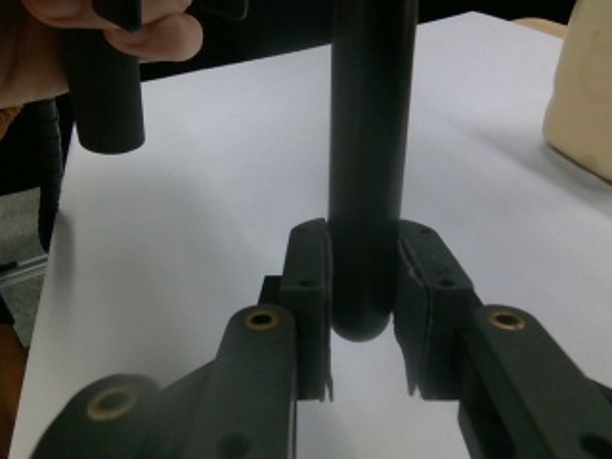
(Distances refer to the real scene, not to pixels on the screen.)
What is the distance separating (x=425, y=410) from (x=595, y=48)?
0.21 meters

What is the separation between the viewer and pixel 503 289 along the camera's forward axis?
195mm

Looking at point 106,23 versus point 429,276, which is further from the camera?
point 106,23

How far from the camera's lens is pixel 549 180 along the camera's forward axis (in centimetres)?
25.3

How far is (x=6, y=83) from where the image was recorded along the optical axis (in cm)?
16.4

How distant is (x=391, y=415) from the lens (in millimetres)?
158

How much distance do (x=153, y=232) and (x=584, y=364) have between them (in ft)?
0.78

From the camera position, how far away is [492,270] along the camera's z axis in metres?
0.20

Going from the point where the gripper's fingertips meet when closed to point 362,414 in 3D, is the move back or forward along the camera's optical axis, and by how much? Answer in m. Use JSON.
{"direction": "forward", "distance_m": 0.048}

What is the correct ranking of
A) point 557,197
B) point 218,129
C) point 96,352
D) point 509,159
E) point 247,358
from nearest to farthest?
point 247,358 → point 96,352 → point 557,197 → point 509,159 → point 218,129

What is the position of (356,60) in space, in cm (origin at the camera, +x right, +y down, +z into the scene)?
(0.9, -3.1, 7.4)

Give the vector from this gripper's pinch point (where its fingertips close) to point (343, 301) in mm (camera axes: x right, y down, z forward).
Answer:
(-6, 7, -22)

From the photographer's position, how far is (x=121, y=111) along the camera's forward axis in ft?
0.55

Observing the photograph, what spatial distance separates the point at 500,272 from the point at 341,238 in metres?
0.15

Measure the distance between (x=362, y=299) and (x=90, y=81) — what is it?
0.450 feet

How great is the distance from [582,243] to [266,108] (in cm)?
27.6

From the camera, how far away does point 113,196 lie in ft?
0.98

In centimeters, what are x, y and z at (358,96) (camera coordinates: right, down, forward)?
(1.0, -2.4, 7.6)

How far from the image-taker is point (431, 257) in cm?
8.2

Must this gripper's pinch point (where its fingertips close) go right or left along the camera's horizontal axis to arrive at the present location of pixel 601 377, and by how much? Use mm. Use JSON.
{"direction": "right", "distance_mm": 102}

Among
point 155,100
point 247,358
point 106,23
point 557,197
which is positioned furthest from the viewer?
point 155,100

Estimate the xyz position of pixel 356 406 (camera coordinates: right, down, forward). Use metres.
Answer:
(0.020, 0.070, 0.162)

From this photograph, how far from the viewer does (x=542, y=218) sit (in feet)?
0.75

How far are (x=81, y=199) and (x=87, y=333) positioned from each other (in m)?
0.13

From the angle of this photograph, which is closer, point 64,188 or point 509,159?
point 509,159

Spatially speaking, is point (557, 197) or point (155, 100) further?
point (155, 100)

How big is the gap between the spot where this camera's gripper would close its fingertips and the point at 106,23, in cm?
11.6
